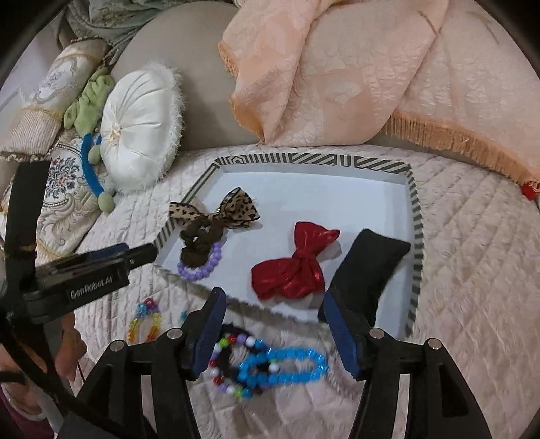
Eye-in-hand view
From the camera, how far is point (263, 109)? Tell me briefly.
Point (263, 109) has a depth from the camera of 0.358 m.

Which sits further from the lens, point (446, 252) or point (230, 401)? Tell me briefly.
From the camera's viewpoint, the farther of point (230, 401) and point (446, 252) is point (446, 252).

What's the camera-distance offset of point (409, 115) beyond point (388, 274)? Tell me briefly.
Compared with point (388, 274), point (409, 115) is farther from the lens by 0.069 m.

does point (129, 232) exceed 0.3 m in distance from the camera
Return a boolean.
True

